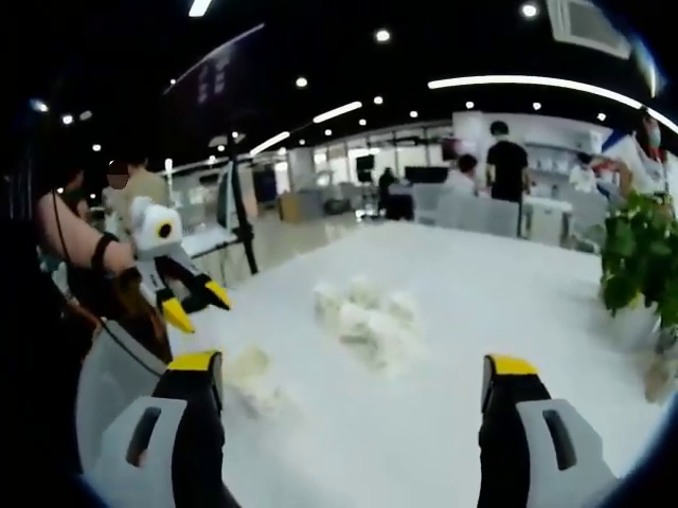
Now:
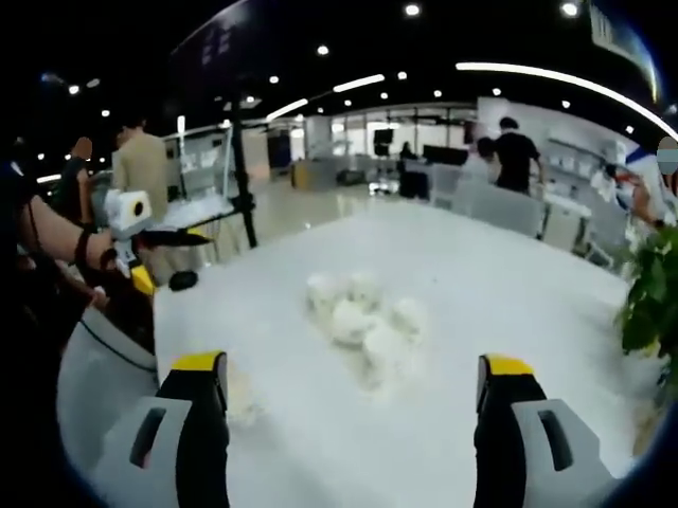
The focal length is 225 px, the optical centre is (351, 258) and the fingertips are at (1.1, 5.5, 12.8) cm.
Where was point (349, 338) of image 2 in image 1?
[354, 331]
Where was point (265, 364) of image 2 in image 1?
[281, 364]
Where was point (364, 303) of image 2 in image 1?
[365, 303]
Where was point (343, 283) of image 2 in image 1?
[345, 288]
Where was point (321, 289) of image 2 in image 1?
[327, 293]
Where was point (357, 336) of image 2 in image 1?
[362, 327]
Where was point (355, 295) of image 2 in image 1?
[356, 298]
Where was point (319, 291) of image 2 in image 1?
[325, 294]
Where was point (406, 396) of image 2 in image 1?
[410, 375]
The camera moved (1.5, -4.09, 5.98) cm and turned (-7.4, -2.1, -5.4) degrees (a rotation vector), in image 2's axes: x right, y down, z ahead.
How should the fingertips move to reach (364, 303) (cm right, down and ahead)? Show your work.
Match in image 1: (365, 303)
Lens distortion: small
Without the rotation = (365, 303) rotated by (7.4, 2.1, 5.4) degrees = (370, 275)
Disparity in y = 275 − 303 = -28 px
Pixels from centre = 275 − 258 = 17 px
Depth = (focal length × move down − pixels from centre × move ahead) / disparity = (225 × (-4.09) − 17 × 5.98) / (-28) = (-920.25 − 101.66) / (-28) = -1021.91 / (-28) = 36.5 cm
Right of the camera = (x − centre x) × depth / focal length = (364 − 351) × 36.5 / 225 = 2.1 cm
Down from the camera = (y − centre y) × depth / focal length = (303 − 258) × 36.5 / 225 = 7.3 cm
Offset = (right, down, depth) − fingertips = (2.1, 7.3, 36.5) − (1.1, 5.5, 12.8) = (1.0, 1.8, 23.7) cm
Between the fingers? no
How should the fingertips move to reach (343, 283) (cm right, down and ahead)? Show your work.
Match in image 1: (345, 288)
Lens distortion: small
Without the rotation = (345, 288) rotated by (7.4, 2.1, 5.4) degrees = (352, 258)
Disparity in y = 258 − 283 = -25 px
Pixels from centre = 258 − 258 = 0 px
Depth = (focal length × move down − pixels from centre × move ahead) / disparity = (225 × (-4.09) − 0 × 5.98) / (-25) = (-920.25 − 0) / (-25) = -920.25 / (-25) = 36.8 cm
Right of the camera = (x − centre x) × depth / focal length = (343 − 351) × 36.8 / 225 = -1.3 cm
Down from the camera = (y − centre y) × depth / focal length = (283 − 258) × 36.8 / 225 = 4.1 cm
Offset = (right, down, depth) − fingertips = (-1.3, 4.1, 36.8) − (1.1, 5.5, 12.8) = (-2.4, -1.4, 24.0) cm
Between the fingers? no
